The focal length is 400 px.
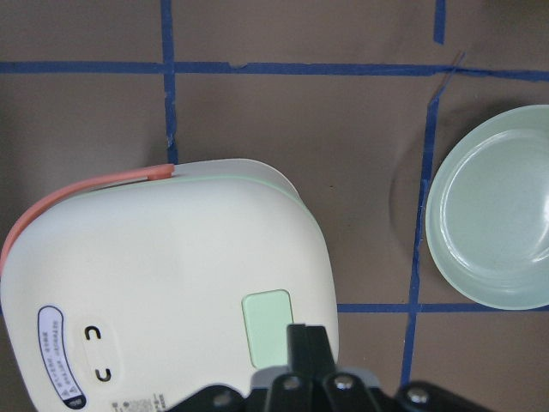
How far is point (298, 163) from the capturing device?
1.252ft

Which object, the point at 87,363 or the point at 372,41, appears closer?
the point at 87,363

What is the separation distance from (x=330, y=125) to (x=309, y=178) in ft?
0.178

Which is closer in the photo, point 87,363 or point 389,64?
point 87,363

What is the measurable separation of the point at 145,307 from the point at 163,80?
22.8 cm

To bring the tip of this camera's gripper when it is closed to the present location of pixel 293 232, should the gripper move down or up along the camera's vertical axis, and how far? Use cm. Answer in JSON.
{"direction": "up", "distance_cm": 4.4}

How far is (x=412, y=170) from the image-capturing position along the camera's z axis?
387 mm

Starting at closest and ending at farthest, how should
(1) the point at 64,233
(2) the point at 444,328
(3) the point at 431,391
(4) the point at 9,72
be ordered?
(3) the point at 431,391 → (1) the point at 64,233 → (4) the point at 9,72 → (2) the point at 444,328

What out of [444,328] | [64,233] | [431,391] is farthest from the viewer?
[444,328]

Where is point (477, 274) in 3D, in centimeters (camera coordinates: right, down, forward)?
(19.8, 7.1, 39.7)

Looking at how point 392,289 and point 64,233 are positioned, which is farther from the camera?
point 392,289

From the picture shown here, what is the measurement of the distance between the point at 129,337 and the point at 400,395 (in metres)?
0.157

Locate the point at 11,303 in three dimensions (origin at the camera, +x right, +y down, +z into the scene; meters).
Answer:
(-0.144, 0.054, 0.211)

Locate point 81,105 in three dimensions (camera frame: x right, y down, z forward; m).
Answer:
(-0.183, -0.090, 0.364)

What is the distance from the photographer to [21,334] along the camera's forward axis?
0.700ft

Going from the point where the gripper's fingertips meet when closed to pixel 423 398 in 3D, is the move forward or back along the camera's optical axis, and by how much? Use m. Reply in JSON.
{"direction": "back", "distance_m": 0.057}

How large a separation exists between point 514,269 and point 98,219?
1.281 feet

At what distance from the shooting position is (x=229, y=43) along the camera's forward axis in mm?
355

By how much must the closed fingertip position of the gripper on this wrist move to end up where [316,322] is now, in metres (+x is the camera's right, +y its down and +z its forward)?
(0.009, 0.006, 0.059)

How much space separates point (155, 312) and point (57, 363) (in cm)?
6.2

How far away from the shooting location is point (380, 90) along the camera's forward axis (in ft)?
1.209

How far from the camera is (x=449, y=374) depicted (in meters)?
0.438

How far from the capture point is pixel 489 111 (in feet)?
1.234

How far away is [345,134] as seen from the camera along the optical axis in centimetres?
37.7

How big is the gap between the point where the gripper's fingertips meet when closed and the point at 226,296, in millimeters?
65

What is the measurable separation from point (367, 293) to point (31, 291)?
0.307 m

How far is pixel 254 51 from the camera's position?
35.8 centimetres
